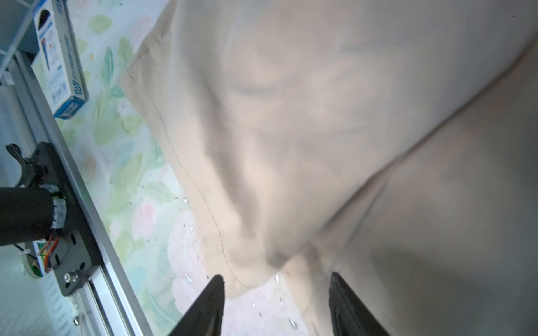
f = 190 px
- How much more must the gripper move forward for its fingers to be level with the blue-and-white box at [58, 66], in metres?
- About 0.232 metres
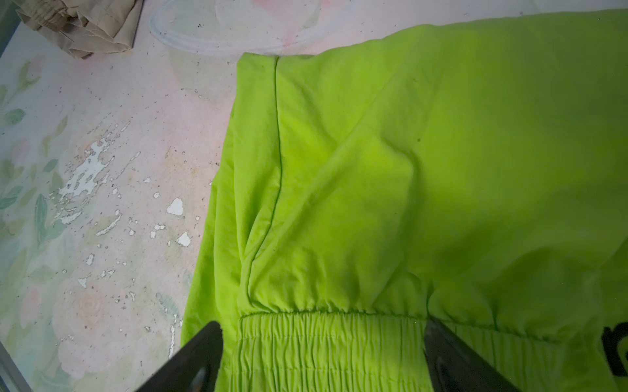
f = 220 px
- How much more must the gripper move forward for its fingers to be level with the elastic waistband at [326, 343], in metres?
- About 0.027 metres
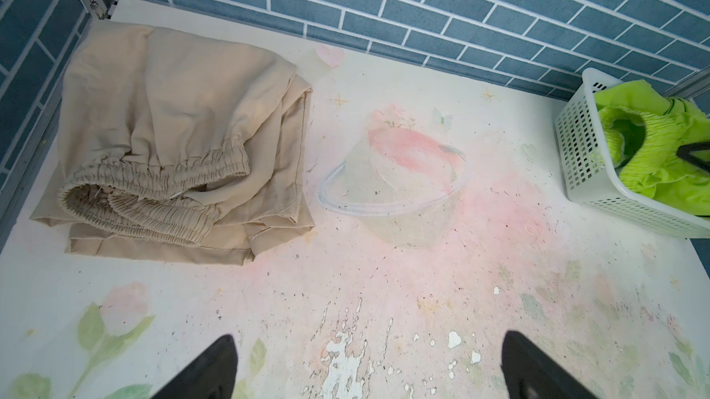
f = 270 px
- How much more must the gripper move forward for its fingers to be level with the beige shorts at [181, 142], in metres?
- About 0.242 metres
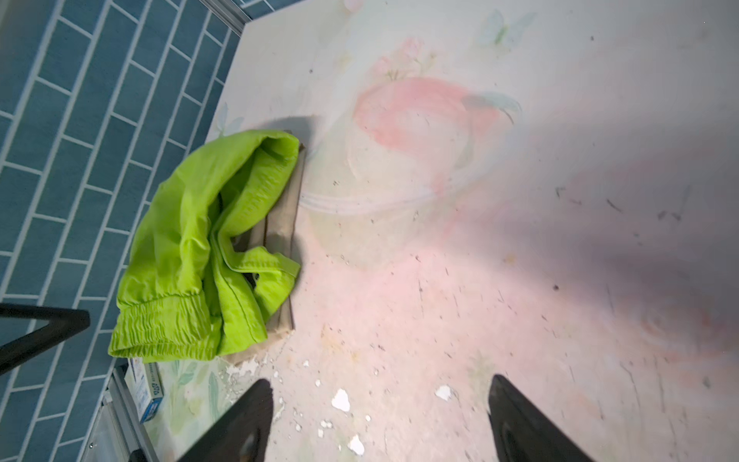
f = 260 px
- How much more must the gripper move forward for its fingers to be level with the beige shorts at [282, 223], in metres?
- About 0.234 metres
